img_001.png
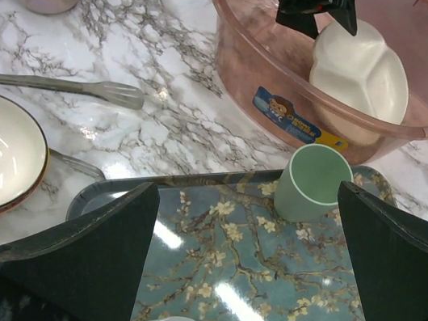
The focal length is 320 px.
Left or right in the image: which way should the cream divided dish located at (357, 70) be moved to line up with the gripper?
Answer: Left.
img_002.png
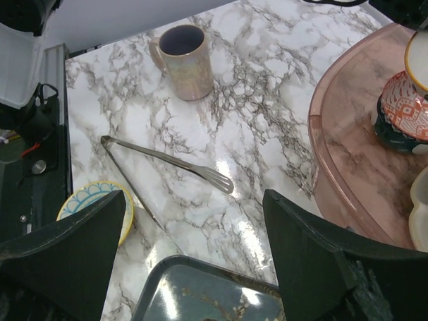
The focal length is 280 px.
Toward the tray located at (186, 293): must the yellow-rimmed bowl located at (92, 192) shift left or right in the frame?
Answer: Right.
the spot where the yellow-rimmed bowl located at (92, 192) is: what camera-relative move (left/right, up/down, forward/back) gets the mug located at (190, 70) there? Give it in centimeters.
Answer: Left 15.6 cm, down 21.1 cm, back 5.2 cm.
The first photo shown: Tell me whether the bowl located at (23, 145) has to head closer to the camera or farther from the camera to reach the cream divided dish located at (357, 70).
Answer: Farther.
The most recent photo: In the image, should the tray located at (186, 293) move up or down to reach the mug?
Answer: Up.
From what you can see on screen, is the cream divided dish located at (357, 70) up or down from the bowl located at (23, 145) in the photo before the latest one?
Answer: Up.
